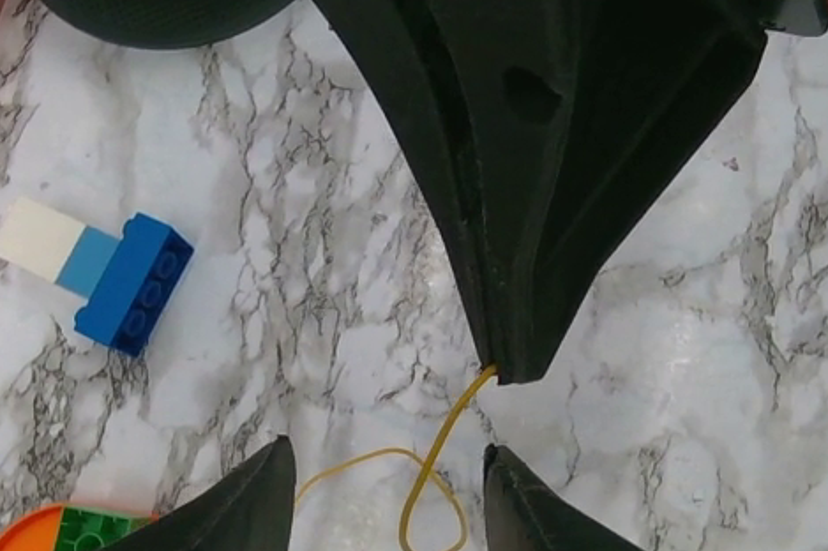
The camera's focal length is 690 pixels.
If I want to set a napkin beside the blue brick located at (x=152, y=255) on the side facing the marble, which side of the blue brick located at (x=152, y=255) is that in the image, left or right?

right

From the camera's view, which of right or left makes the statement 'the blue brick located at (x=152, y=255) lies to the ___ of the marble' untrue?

right

